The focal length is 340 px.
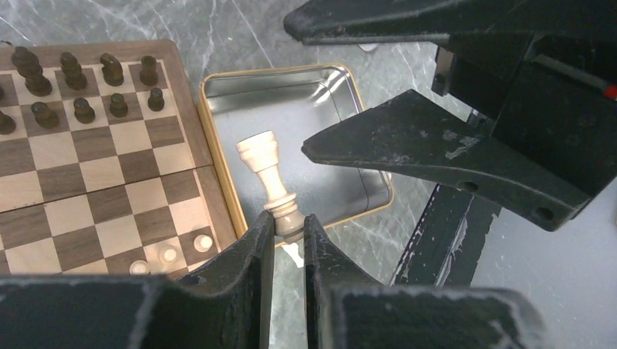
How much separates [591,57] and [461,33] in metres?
0.065

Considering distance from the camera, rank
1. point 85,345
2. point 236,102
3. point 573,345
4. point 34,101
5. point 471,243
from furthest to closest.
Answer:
point 573,345 → point 471,243 → point 236,102 → point 34,101 → point 85,345

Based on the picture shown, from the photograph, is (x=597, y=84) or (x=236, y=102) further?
(x=236, y=102)

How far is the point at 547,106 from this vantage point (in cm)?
13.7

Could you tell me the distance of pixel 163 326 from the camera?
0.123 ft

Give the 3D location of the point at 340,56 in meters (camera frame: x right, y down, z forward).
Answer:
(0.046, -0.170, 0.484)

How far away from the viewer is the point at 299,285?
37.2cm

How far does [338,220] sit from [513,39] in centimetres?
28.5

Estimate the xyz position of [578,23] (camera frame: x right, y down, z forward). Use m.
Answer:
(0.077, -0.043, 0.096)

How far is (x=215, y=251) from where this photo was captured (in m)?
0.319

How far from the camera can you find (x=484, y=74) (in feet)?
0.557

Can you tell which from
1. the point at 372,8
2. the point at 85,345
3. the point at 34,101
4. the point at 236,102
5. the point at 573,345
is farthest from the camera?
the point at 573,345

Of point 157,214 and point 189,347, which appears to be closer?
point 189,347

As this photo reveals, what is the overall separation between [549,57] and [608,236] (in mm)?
735

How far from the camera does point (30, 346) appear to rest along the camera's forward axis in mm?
30

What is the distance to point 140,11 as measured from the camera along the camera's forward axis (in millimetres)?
374

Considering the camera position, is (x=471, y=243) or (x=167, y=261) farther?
(x=471, y=243)

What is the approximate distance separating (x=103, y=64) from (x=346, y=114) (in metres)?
0.276

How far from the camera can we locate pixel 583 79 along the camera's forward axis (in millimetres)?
127

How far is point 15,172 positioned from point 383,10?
312 mm

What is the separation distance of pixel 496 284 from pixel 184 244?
0.450 metres

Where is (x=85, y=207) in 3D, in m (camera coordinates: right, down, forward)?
(-0.191, 0.028, 0.283)

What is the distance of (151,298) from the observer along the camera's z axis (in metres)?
0.035
